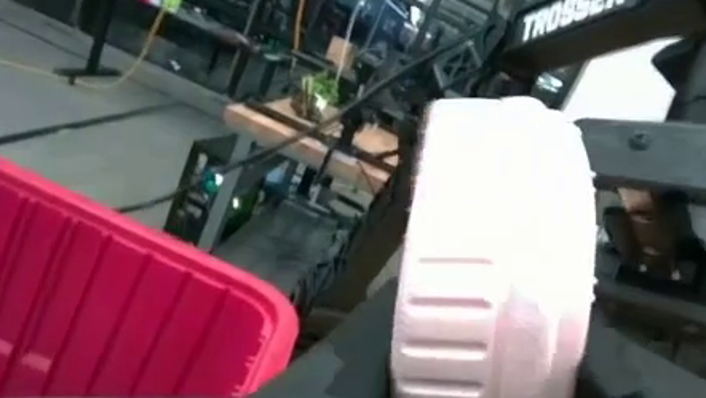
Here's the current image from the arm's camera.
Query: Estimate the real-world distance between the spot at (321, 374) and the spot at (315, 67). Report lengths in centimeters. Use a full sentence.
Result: The vector from the spot at (321, 374) to the spot at (315, 67) has a length of 331.4cm.
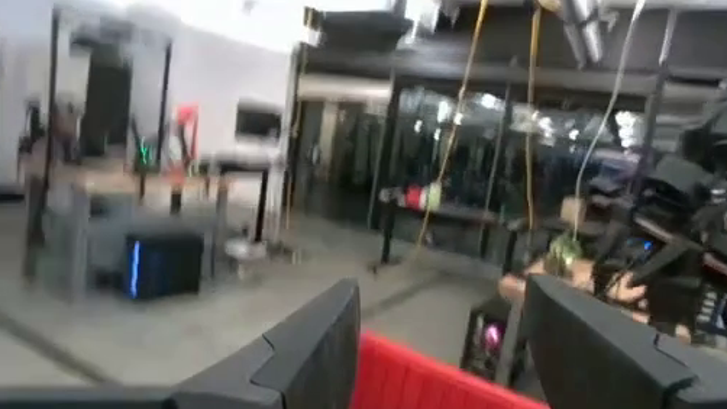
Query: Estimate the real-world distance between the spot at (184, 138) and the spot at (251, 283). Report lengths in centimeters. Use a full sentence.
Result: The vector from the spot at (184, 138) to the spot at (251, 283) has a length of 126.0cm.
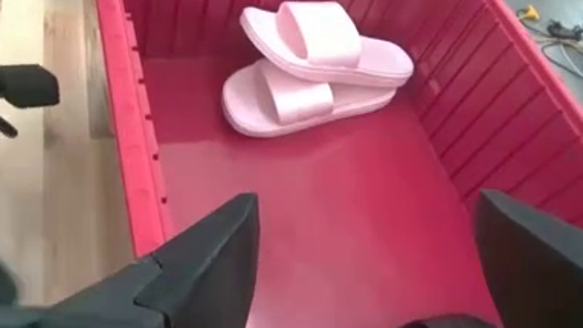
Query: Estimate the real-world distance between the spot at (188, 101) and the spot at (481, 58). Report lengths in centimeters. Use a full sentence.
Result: The vector from the spot at (188, 101) to the spot at (481, 58) has a length of 35.3cm.
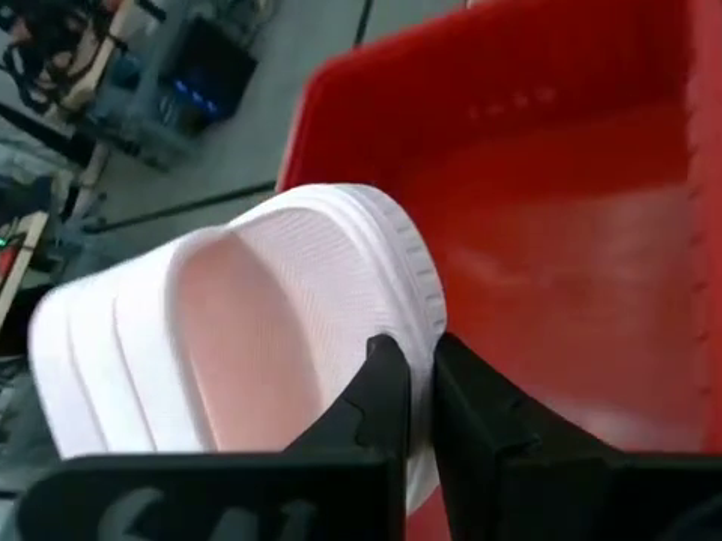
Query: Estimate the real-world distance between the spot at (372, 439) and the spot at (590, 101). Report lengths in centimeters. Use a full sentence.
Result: The vector from the spot at (372, 439) to the spot at (590, 101) has a length of 61.2cm.
